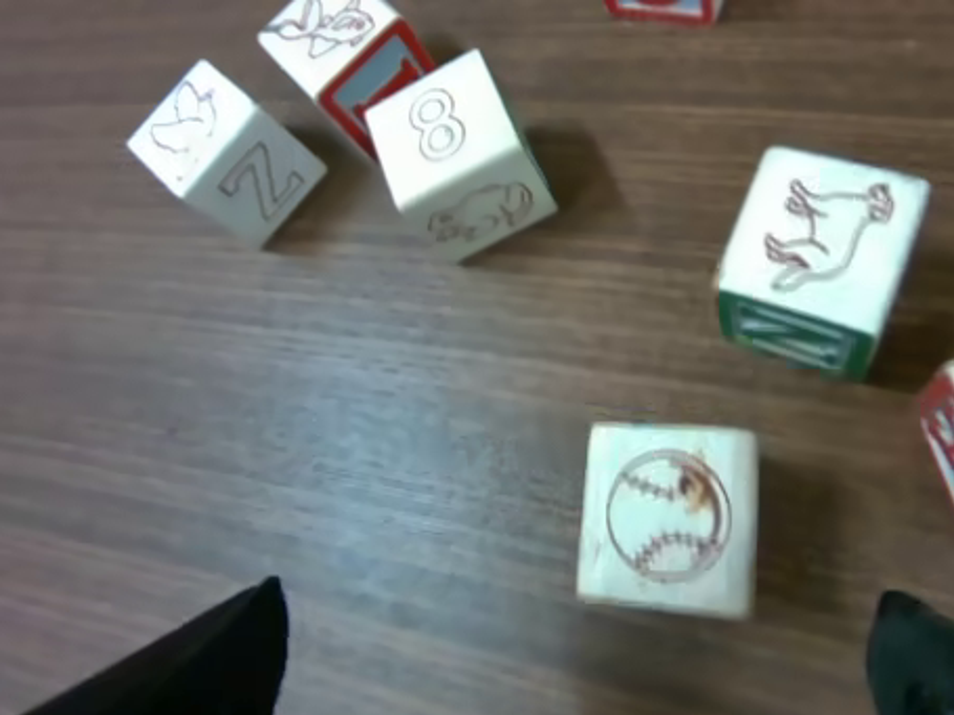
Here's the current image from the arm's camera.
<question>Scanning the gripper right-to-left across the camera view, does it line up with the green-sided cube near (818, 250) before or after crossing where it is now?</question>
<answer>before</answer>
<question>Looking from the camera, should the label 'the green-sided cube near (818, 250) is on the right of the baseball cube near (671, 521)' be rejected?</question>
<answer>no</answer>
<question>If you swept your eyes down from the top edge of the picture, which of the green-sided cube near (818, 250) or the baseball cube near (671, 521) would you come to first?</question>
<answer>the green-sided cube</answer>
